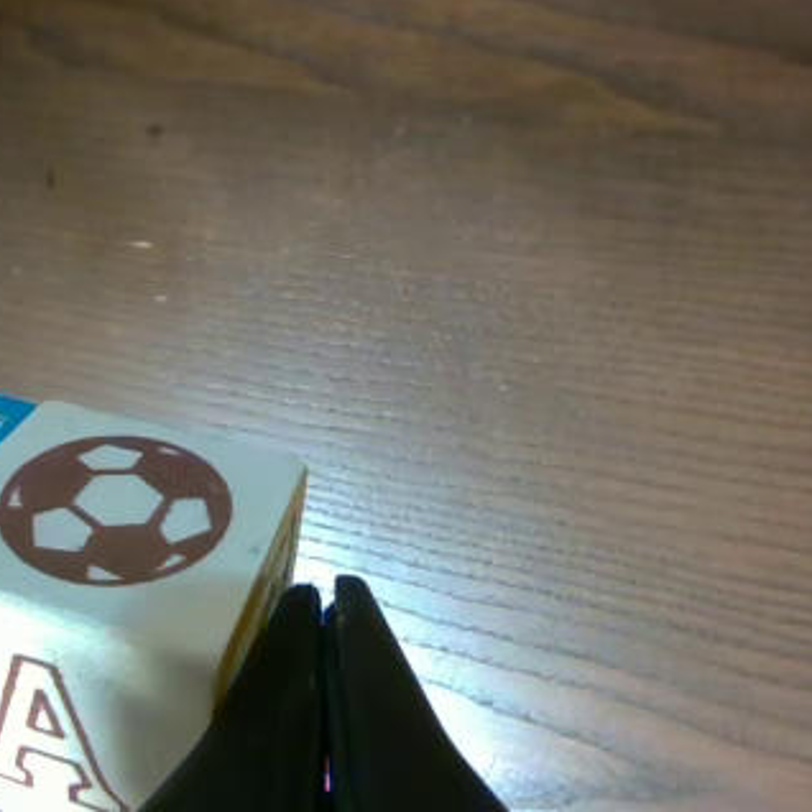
Query: Does the width of the soccer-ball block at 113,509 exceed 1 cm? Format: JSON
Result: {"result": true}
